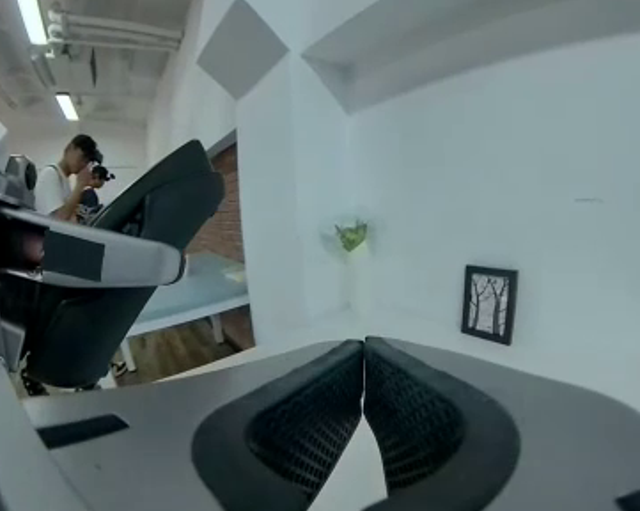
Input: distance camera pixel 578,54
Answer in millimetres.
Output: Looks like 245 millimetres.
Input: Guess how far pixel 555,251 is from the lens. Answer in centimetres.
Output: The camera is 37.3 centimetres from pixel 555,251.
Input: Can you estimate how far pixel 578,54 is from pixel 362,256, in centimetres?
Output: approx 63.9 centimetres
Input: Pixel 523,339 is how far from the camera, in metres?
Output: 0.444 metres from the camera.
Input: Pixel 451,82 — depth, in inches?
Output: Somewhere near 17.8 inches.
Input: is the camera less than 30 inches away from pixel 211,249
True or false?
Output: false
